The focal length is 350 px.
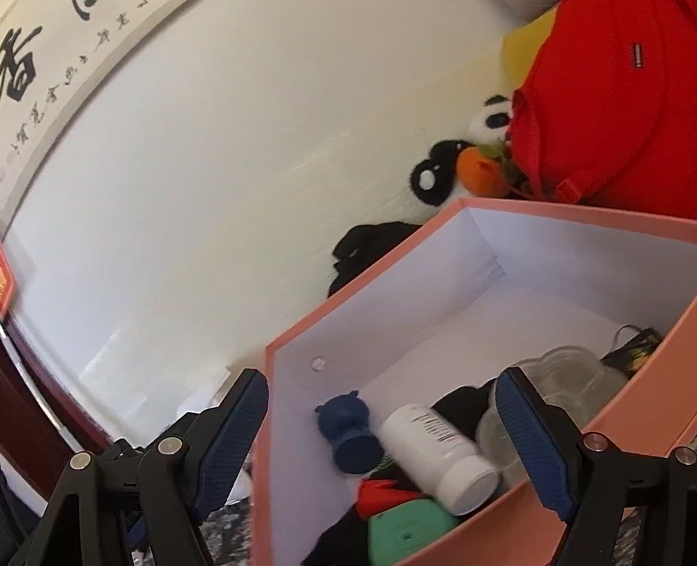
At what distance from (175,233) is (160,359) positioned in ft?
1.105

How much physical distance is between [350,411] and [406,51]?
74.0cm

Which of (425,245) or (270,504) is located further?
(425,245)

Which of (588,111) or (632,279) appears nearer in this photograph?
(632,279)

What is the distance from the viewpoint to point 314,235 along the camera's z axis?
30.07 inches

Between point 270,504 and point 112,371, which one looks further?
point 112,371

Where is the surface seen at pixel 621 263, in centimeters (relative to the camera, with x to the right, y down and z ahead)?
(20.8, -1.5, 20.7)

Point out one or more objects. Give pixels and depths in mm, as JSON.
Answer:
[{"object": "dark blue figurine", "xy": [349, 432], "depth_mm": 348}, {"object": "white bottle", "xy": [440, 454], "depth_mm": 189}, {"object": "red backpack", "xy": [627, 95], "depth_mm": 271}]

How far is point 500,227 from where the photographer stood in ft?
1.202

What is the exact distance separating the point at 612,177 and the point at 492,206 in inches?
6.34

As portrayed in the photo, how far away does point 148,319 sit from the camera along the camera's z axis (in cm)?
78.3

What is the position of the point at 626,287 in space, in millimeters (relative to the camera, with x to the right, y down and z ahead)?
(223, 4, 216)

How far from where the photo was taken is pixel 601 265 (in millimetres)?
233

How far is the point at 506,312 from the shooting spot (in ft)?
1.258

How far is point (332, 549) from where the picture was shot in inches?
7.40

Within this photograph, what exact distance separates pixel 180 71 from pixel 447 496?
35.16 inches

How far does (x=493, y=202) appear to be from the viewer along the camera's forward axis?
1.156 feet

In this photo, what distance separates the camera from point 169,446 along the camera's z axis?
70 millimetres
